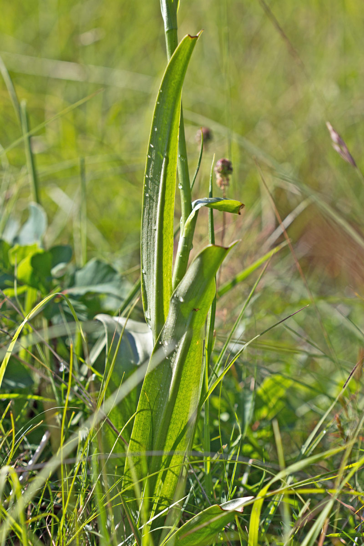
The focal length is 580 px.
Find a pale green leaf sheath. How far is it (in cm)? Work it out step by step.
Location: (163, 190)
Edge pixels: (154, 339), (184, 37)
Size in pixels = √((184 − 154)² + (339 − 37)²) = 303 px
True size ≈ 13.2 cm
Distance from the camera = focal length × true size ÷ size in pixels = 580 × 13.2 ÷ 303 = 25.3 cm
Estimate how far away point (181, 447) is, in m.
0.249
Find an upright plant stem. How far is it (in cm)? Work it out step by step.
Location: (209, 357)
Edge pixels: (209, 496), (214, 158)
Size in pixels = √((214 − 209)² + (496 − 158)²) = 338 px
True size ≈ 15.5 cm
Distance from the camera = focal length × true size ÷ size in pixels = 580 × 15.5 ÷ 338 = 26.6 cm
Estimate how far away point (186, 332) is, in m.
0.238
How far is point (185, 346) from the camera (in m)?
0.240
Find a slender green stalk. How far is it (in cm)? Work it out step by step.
Location: (83, 213)
Edge pixels: (82, 157), (83, 265)
Size in pixels = √((83 − 82)² + (265 − 157)²) = 108 px
True size ≈ 7.7 cm
Distance from the camera = focal length × true size ÷ size in pixels = 580 × 7.7 ÷ 108 = 41.4 cm
